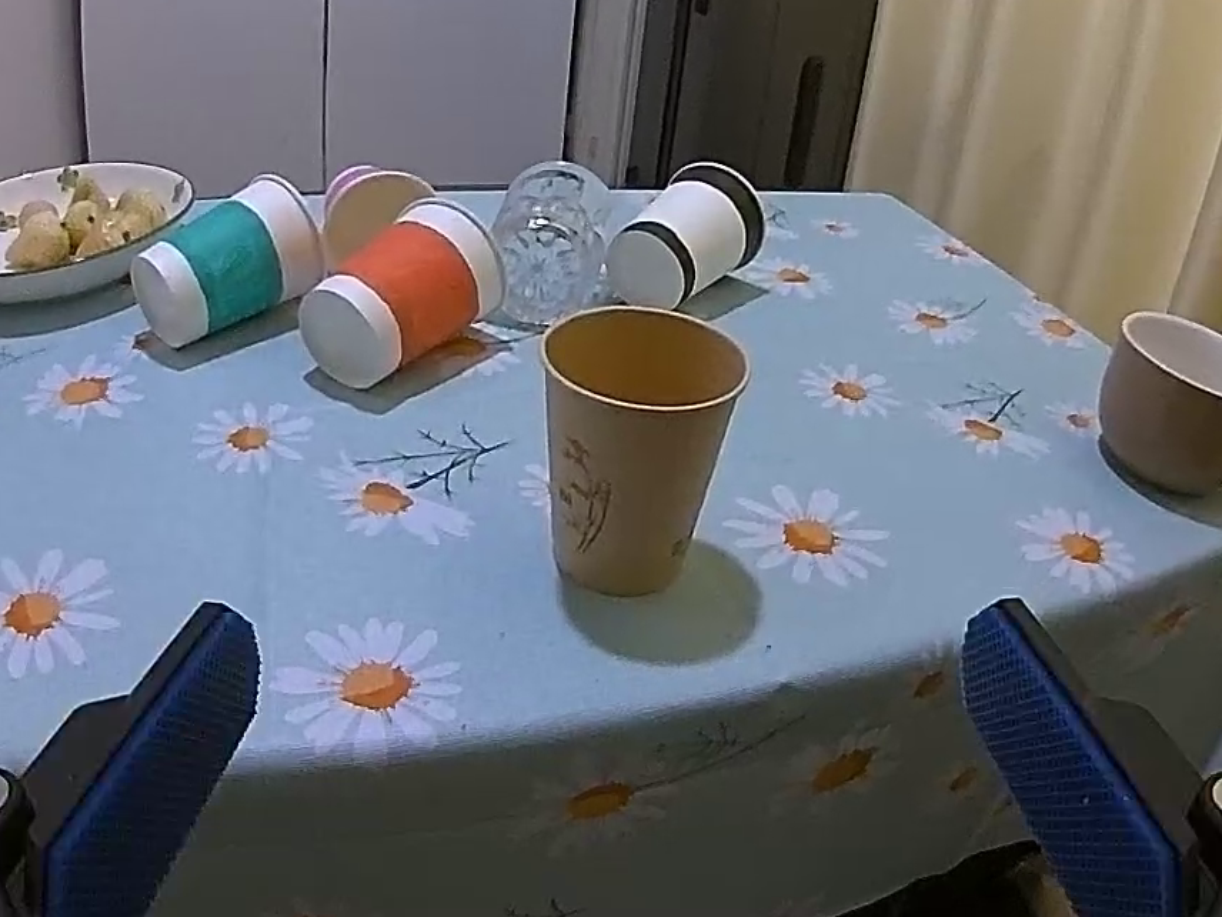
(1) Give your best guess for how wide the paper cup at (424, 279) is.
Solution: 2.4 inches
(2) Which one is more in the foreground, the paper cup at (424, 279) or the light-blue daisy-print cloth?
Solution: the light-blue daisy-print cloth
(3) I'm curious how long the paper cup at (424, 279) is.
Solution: 4.2 inches
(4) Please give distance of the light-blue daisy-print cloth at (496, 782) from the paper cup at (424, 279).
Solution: 9.5 inches
